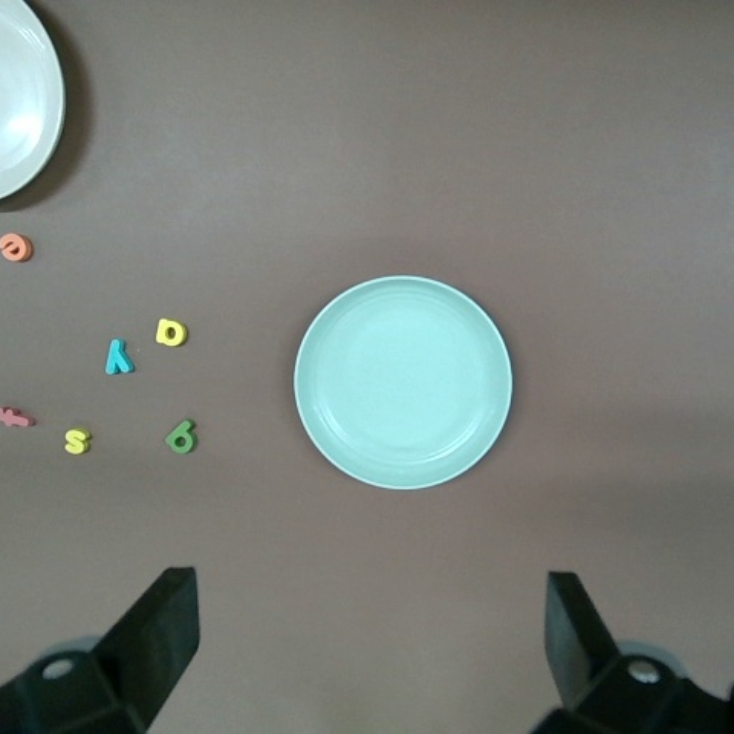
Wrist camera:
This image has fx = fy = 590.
Input: To aim at the blue plate at (404, 366), must I shift up or down in what my camera sees?
Output: up
Input: Compute the lateral displacement of the blue plate at (404, 366) from the center of the fingertips. (Unit: centimetres)
Output: right 0.3 cm
Input: how far ahead of the gripper tips is the blue plate at (404, 366) along its axis
(Unit: centimetres)
Output: 39.9 cm
